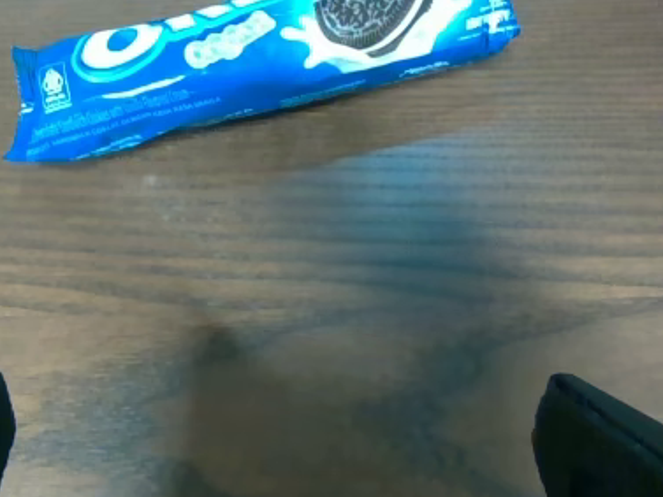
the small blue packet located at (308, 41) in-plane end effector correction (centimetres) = 1.4 to the right and 3.6 up
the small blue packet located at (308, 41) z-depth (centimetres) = 19.3
